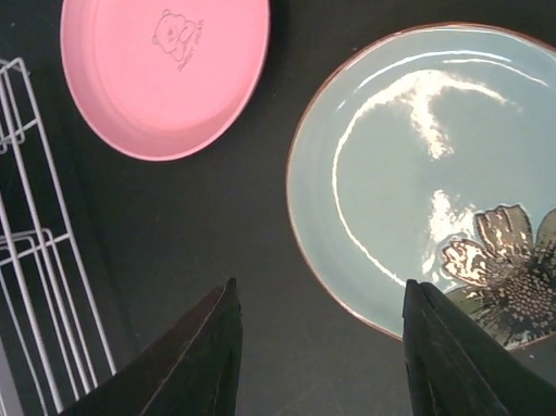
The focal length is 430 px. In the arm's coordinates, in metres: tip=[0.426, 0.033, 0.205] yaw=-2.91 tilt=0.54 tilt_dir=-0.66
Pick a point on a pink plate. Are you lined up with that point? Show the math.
Pink plate: pixel (167, 25)
Where the gripper would land: (425, 197)
Gap right in the picture ≈ -0.203 m
Gap up in the picture ≈ 0.131 m
Picture right, in the arm's axes = (cos(yaw), sin(yaw)) = (cos(-2.91), sin(-2.91)) = (-0.973, -0.230)
Picture up, in the arm's axes = (-sin(yaw), cos(yaw)) = (0.230, -0.973)
Move = gap right × picture right + gap up × picture up = -0.203 × (-0.973, -0.230) + 0.131 × (0.230, -0.973) = (0.228, -0.081) m
Goal = tip + move = (0.426, 0.033) + (0.228, -0.081) = (0.654, -0.048) m
Length of the move = √(0.228² + (-0.081)²) = 0.242 m
Lined up (within 0.02 m)? 0.242 ≥ 0.02, so no
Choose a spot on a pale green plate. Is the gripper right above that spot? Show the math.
Pale green plate: pixel (456, 178)
Where the gripper would land: (425, 197)
Gap right in the picture ≈ 0.018 m
Gap up in the picture ≈ 0.012 m
Picture right, in the arm's axes = (cos(yaw), sin(yaw)) = (cos(-2.91), sin(-2.91)) = (-0.973, -0.230)
Picture up, in the arm's axes = (-sin(yaw), cos(yaw)) = (0.230, -0.973)
Move = gap right × picture right + gap up × picture up = 0.018 × (-0.973, -0.230) + 0.012 × (0.230, -0.973) = (-0.015, -0.016) m
Goal = tip + move = (0.426, 0.033) + (-0.015, -0.016) = (0.411, 0.017) m
Length of the move = √((-0.015)² + (-0.016)²) = 0.022 m
Lined up (within 0.02 m)? 0.022 ≥ 0.02, so no
